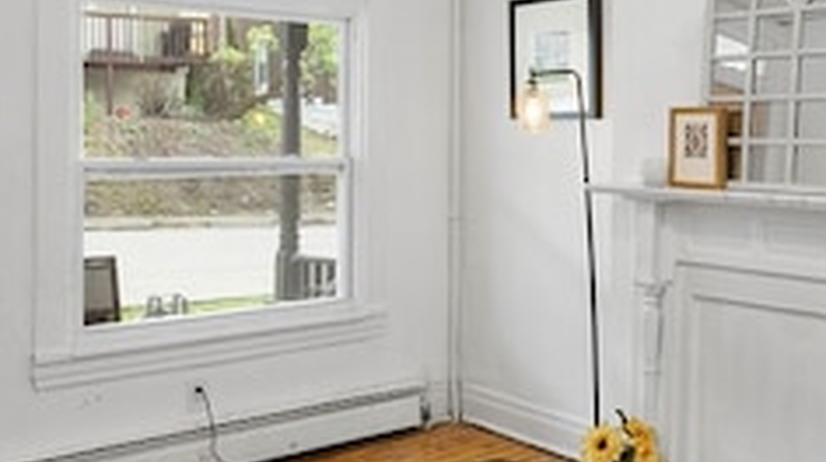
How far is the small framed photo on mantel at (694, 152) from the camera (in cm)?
315.6
